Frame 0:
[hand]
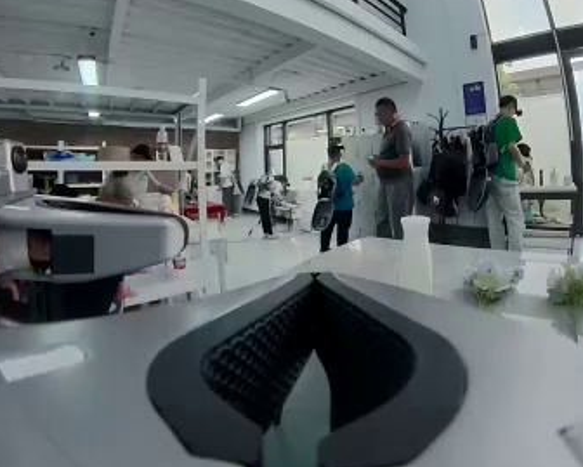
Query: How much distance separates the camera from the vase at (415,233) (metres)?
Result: 0.67 m.
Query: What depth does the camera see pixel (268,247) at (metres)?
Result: 4.44 m.
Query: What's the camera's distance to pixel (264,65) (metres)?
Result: 3.00 m.
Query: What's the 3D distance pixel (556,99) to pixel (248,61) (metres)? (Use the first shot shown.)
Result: 4.22 m.
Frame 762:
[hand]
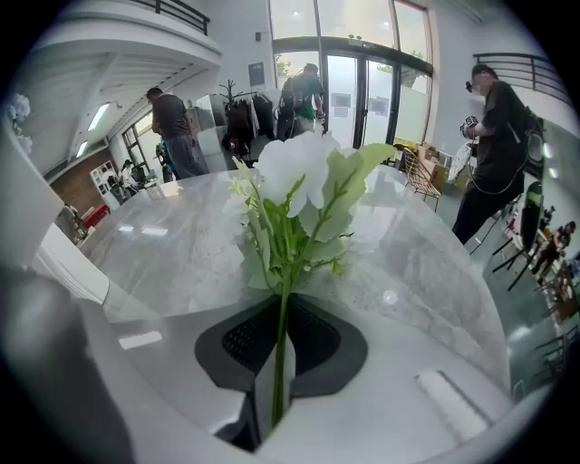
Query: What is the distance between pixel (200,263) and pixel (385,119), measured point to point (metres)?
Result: 3.76 m.
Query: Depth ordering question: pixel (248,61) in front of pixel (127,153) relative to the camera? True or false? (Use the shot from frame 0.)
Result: False.
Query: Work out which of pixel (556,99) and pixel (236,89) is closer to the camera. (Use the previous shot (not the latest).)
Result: Pixel (556,99).
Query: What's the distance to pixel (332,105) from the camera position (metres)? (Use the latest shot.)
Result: 2.18 m.
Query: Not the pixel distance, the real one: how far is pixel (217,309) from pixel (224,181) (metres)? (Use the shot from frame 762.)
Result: 0.36 m.
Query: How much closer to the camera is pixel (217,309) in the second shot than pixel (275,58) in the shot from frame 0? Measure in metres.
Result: 2.69 m.
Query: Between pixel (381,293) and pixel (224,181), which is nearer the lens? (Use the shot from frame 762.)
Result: Pixel (381,293).
